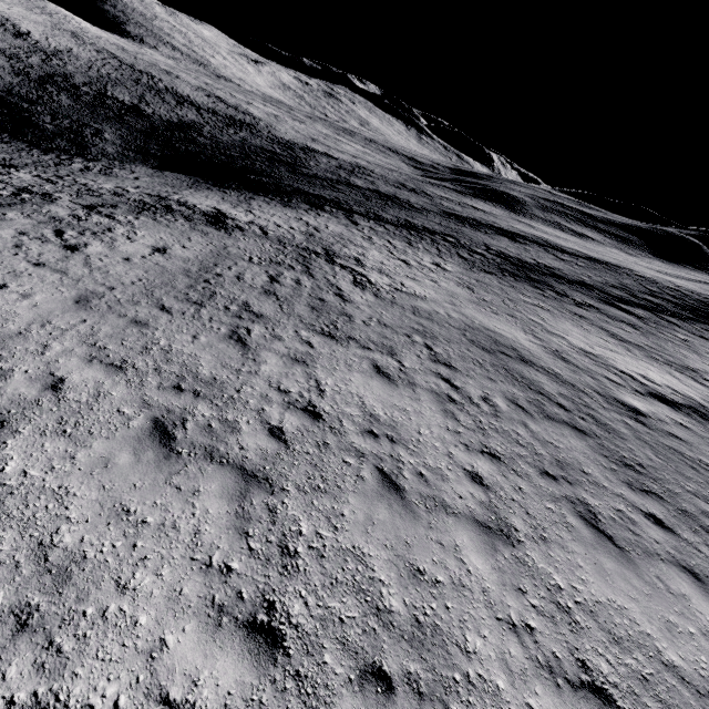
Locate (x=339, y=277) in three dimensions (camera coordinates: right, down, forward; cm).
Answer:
(-74, -382, 1761)

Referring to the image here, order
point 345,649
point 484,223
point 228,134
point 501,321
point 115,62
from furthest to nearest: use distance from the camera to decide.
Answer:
1. point 115,62
2. point 228,134
3. point 484,223
4. point 501,321
5. point 345,649

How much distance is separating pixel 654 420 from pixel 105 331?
17.0 meters

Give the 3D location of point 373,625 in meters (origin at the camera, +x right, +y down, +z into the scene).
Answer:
(0.24, 3.33, 4.36)

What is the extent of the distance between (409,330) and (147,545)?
1080 cm

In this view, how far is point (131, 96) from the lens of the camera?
6575 cm

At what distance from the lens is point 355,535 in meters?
5.37

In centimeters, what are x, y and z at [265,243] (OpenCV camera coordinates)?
(-511, -637, 2030)

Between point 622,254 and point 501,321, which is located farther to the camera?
point 622,254

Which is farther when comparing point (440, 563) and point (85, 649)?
point (440, 563)

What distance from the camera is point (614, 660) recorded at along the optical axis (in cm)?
477

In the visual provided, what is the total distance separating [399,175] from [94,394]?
84684mm

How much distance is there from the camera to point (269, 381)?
832 cm

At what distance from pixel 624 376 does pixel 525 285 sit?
12772 mm

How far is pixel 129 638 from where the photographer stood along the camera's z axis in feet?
11.9

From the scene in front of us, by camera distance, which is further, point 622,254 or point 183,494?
point 622,254

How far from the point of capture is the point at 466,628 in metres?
4.62

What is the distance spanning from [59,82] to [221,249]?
7167cm

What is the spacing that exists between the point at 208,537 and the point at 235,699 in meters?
1.78

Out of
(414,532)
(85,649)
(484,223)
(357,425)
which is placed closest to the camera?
(85,649)

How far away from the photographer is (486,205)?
74500 millimetres

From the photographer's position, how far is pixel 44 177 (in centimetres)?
2616

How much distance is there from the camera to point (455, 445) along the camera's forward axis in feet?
26.3
